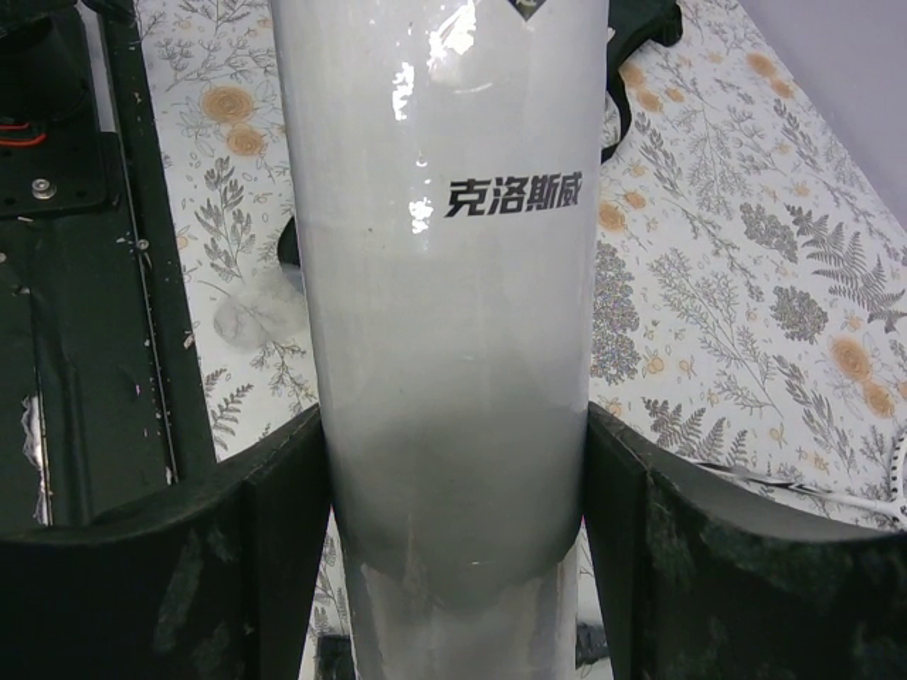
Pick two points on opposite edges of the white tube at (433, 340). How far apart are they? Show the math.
True size ≈ 5.3 cm
Edge pixels: (313, 340), (588, 340)
Apparent size = 588 - 313 = 275 px
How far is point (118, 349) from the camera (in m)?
0.34
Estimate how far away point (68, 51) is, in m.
0.38
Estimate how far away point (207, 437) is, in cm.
33.6
